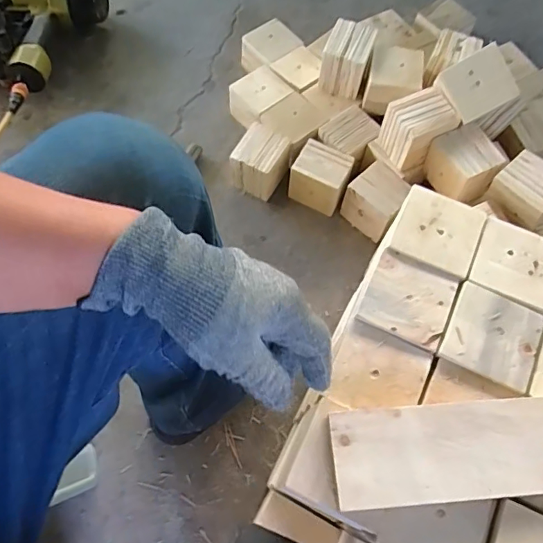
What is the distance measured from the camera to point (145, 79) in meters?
1.042

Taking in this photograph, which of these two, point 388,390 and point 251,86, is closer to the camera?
point 388,390

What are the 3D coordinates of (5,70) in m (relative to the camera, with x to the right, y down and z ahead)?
(-0.506, -0.382, 0.940)

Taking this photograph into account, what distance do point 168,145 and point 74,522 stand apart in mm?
581

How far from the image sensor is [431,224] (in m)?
0.559

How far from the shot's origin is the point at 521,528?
43.9 centimetres

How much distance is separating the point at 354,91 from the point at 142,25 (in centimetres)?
55.9

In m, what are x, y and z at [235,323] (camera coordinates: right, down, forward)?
(-0.022, 0.031, 0.292)

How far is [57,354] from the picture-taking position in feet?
1.106

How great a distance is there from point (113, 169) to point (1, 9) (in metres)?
0.929

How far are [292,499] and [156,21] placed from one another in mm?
1056

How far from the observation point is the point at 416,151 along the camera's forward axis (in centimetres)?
82.4

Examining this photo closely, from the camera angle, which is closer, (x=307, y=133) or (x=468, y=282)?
(x=468, y=282)

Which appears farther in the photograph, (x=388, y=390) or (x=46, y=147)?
(x=388, y=390)

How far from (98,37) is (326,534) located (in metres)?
1.042

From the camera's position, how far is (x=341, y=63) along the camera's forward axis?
0.882m

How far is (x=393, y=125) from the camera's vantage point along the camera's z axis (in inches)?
32.15

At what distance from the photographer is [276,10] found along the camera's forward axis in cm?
115.5

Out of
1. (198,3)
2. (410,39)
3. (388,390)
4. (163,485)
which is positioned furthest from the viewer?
(198,3)

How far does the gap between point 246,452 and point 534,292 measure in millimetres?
450

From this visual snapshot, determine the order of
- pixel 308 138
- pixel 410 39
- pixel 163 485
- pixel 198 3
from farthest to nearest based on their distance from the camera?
pixel 198 3 → pixel 410 39 → pixel 308 138 → pixel 163 485

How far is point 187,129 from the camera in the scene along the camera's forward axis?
100.6 cm

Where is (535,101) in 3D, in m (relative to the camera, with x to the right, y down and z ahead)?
(0.524, -0.337, 0.978)
